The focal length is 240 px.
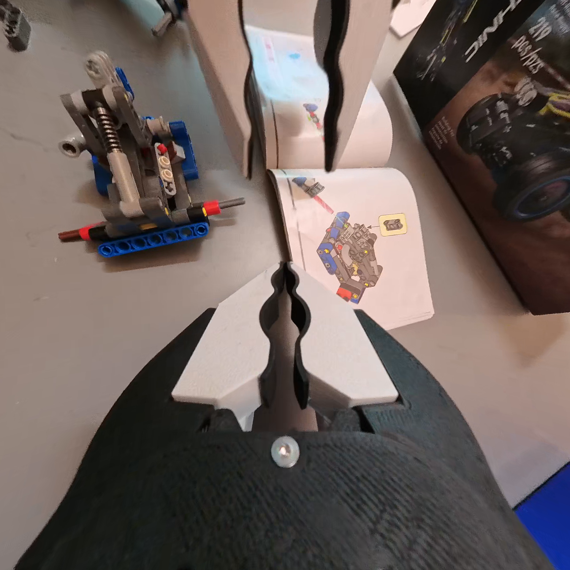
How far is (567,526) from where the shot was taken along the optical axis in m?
0.142

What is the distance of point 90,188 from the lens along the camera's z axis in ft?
0.469

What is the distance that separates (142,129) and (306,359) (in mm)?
127

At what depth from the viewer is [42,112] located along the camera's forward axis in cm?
14.5

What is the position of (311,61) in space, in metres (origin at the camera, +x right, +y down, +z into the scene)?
(0.022, -0.186, 0.200)

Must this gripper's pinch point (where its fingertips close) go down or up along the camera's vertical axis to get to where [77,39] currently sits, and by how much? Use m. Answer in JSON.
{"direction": "up", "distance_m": 0.150}

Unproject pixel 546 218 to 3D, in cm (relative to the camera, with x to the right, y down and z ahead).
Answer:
(18.7, -4.8, 17.1)

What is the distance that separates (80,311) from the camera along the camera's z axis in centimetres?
12.8

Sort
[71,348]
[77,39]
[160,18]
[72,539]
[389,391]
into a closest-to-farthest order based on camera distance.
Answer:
[72,539], [389,391], [71,348], [77,39], [160,18]

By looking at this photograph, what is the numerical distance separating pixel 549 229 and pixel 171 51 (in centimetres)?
30.5

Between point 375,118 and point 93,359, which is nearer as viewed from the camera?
point 93,359

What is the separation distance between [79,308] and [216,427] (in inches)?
4.74

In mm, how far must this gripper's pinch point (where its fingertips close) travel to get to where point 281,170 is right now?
66

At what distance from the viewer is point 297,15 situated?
219mm

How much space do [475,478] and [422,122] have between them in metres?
0.267

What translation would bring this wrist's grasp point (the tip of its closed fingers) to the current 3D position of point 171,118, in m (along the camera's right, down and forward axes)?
(-0.079, -0.102, 0.014)

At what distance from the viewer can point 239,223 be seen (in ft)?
0.532

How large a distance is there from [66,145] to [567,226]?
11.92 inches

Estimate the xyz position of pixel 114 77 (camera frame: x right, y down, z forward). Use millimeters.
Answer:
(-86, -104, 120)

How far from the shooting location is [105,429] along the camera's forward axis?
0.057 meters

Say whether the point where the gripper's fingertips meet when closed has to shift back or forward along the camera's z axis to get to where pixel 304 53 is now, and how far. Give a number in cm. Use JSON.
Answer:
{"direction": "forward", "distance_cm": 4.9}

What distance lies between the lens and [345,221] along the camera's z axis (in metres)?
0.165

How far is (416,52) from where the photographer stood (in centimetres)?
20.5

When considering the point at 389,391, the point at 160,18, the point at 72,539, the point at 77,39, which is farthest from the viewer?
the point at 160,18

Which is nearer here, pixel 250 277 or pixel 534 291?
pixel 250 277

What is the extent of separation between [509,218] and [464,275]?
0.054 metres

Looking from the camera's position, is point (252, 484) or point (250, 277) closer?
point (252, 484)
